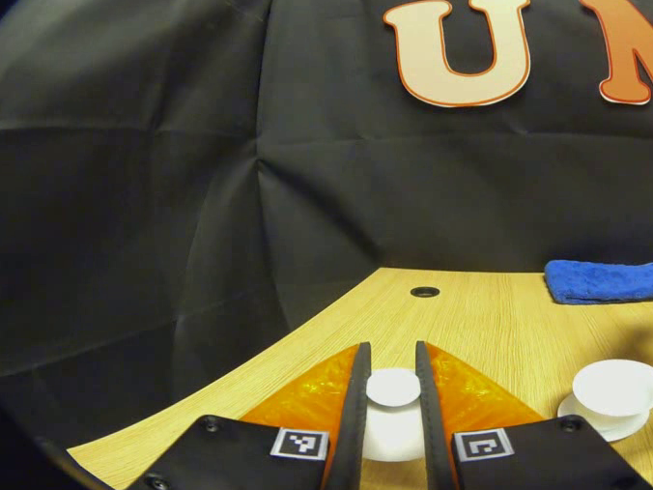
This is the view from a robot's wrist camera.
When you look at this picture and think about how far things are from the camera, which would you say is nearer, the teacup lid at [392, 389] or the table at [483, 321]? The teacup lid.
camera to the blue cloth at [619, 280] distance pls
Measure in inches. ~14.8 inches.
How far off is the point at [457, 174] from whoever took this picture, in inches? ~22.9 inches.
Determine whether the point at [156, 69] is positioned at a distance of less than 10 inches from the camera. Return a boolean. False
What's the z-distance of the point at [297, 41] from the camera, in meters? ~0.607 meters.
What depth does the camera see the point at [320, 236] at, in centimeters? ~74.8 centimeters.
